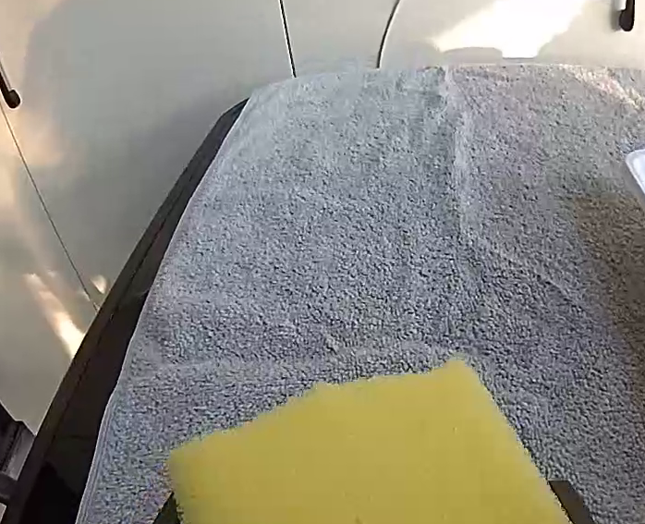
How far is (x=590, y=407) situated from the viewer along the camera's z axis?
186 mm

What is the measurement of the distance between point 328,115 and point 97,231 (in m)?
0.449

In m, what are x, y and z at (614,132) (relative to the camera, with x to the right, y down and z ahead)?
(0.199, -0.096, 0.353)

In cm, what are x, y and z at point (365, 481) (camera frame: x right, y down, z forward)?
(0.7, 3.8, 9.5)

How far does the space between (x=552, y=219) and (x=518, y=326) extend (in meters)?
0.086

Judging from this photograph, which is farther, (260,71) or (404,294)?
(260,71)

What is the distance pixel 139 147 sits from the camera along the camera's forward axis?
0.661 metres

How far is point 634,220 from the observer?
27.2 cm

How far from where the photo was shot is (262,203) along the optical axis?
13.05 inches

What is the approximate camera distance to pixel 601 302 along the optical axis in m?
0.228

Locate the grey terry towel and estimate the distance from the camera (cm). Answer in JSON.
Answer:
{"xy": [377, 235], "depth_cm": 29.2}

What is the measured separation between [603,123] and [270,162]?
23.6cm

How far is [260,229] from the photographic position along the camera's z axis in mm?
316

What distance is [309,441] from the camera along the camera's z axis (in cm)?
10.2

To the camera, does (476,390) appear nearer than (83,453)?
Yes

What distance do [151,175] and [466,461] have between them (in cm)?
65.1

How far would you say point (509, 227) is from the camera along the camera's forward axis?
0.920ft

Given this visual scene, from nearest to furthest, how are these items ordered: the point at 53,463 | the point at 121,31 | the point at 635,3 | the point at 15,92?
the point at 53,463 < the point at 635,3 < the point at 121,31 < the point at 15,92
